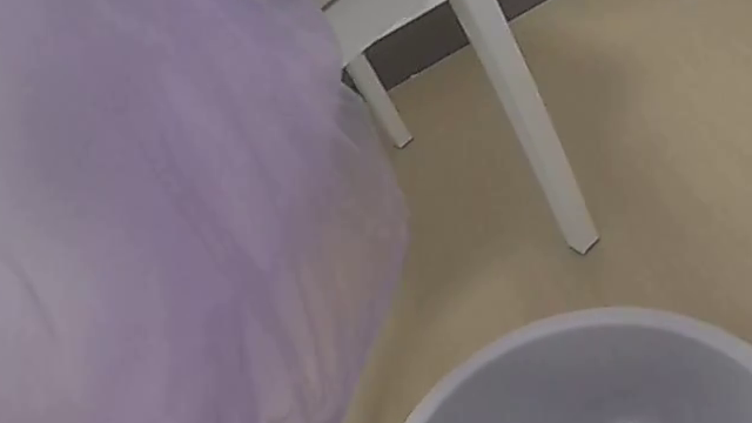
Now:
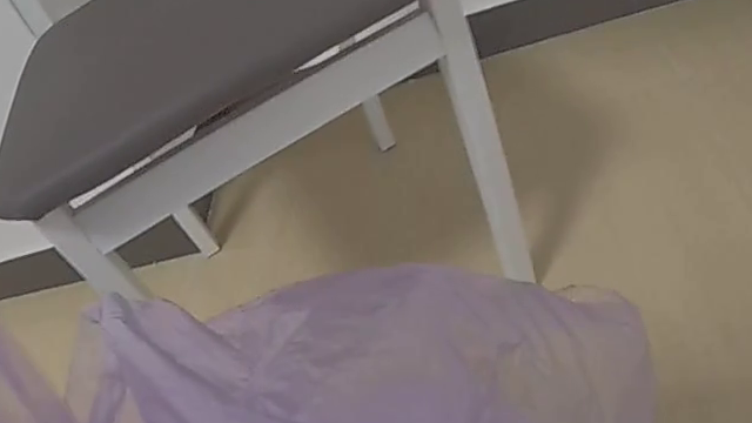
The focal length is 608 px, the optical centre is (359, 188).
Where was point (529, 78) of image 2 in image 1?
[532, 42]
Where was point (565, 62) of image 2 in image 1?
[565, 20]
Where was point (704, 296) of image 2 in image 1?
out of view
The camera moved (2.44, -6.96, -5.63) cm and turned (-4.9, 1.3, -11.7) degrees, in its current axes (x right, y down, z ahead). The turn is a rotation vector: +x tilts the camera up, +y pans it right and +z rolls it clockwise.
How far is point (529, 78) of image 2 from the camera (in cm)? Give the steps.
Match in image 1: (532, 42)
Lens distortion: small
Without the rotation = (532, 42) rotated by (4.9, -1.3, 11.7) degrees = (553, 25)
Parallax in y = 25 − 78 = -53 px
Pixels from centre = 25 − 188 = -163 px
Depth = (focal length × move down − pixels from centre × move ahead) / parallax = (608 × (-6.96) − (-163) × (-5.63)) / (-53) = (-4231.68 − 917.69) / (-53) = -5149.37 / (-53) = 97.2 cm
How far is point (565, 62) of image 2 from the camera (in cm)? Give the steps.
Match in image 1: (565, 20)
Lens distortion: too large to triangulate
Depth ≈ 97.3 cm
